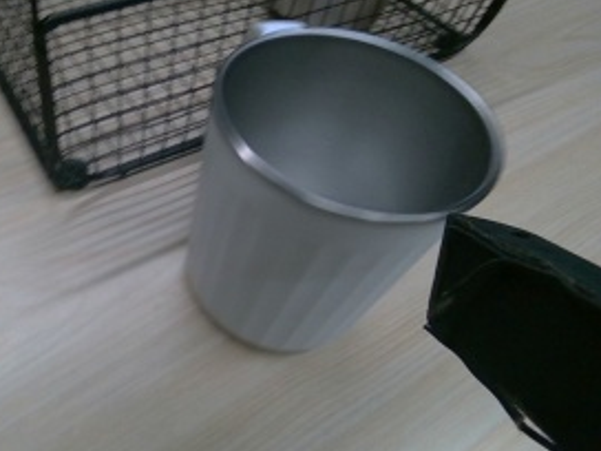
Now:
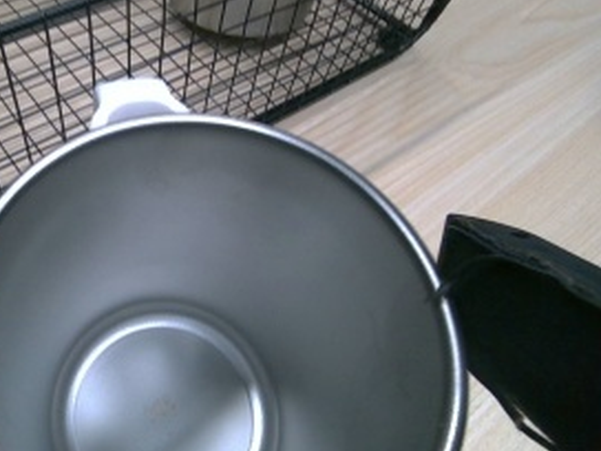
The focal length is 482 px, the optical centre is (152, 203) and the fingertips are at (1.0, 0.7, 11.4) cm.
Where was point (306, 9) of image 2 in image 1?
[374, 11]
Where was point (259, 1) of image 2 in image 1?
out of view
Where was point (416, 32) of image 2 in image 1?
[468, 37]
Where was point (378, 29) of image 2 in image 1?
[437, 35]
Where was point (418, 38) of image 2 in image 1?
[470, 42]
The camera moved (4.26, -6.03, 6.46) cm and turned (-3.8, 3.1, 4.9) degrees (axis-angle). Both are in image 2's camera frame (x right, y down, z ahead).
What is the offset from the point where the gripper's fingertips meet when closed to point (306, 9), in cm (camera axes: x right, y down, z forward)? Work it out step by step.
Match in image 1: (374, 11)
Lens distortion: small
Corrected for the turn = (374, 11) rotated by (3.8, -3.1, -4.9) degrees = (331, -40)
Parallax in y = -40 - 9 = -49 px
Pixels from centre = -40 - 203 = -243 px
Depth = (focal length * move down - pixels from centre * move ahead) / parallax = (482 * (-6.03) - (-243) * 6.46) / (-49) = (-2906.46 - (-1569.78)) / (-49) = -1336.68 / (-49) = 27.3 cm
Right of the camera = (x - centre x) * depth / focal length = (306 - 152) * 27.3 / 482 = 8.7 cm
Down from the camera = (y - centre y) * depth / focal length = (9 - 203) * 27.3 / 482 = -11.0 cm
From the fingertips = (right, down, depth) - fingertips = (8.7, -11.0, 27.3) - (1.0, 0.7, 11.4) = (7.7, -11.7, 15.9) cm
Between the fingers? no
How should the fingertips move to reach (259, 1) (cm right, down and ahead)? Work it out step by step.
Match in image 1: out of view, so can't triangulate
Depth by eye ~ 24.9 cm
Right of the camera ~ 5.6 cm
Down from the camera ~ -10.6 cm
From the fingertips = (right, down, depth) - fingertips = (5.6, -10.6, 24.9) - (1.0, 0.7, 11.4) = (4.6, -11.3, 13.5) cm
Between the fingers? no
